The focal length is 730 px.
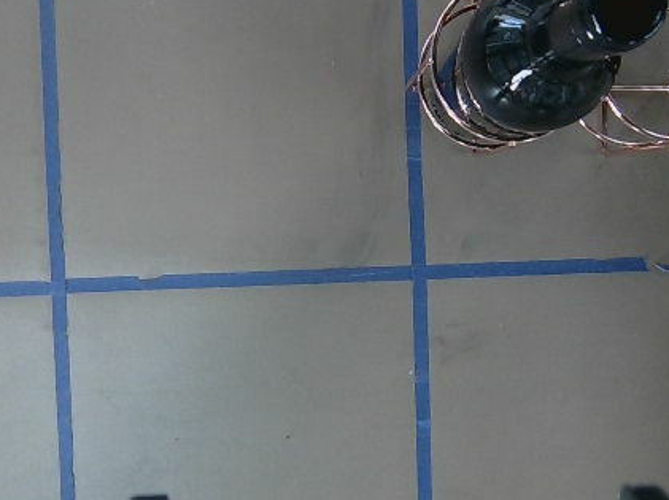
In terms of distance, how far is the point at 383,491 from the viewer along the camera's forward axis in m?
0.507

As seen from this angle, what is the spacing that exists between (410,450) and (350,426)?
0.044 metres

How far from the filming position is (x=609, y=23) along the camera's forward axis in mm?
237

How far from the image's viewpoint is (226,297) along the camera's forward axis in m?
0.500

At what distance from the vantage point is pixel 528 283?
49.6cm

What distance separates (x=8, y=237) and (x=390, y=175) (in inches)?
10.27

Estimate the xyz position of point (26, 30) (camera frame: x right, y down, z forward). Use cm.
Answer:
(-20.6, -14.7, 48.9)

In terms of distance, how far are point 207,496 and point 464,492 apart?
0.176 metres

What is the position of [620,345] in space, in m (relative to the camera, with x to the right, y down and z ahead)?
(0.194, 0.065, 0.498)

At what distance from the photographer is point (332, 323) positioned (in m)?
0.500

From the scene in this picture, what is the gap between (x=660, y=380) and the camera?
19.67 inches

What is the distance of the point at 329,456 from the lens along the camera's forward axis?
50.6 cm

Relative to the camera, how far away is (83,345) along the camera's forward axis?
0.503 meters

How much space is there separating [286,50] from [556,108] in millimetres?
221

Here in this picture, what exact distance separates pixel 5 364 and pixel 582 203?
40.6cm

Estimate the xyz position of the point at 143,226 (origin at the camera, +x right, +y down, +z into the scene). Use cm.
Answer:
(-12.9, -1.6, 49.7)

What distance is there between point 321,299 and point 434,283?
7.7cm

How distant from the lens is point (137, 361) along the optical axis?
19.81 inches
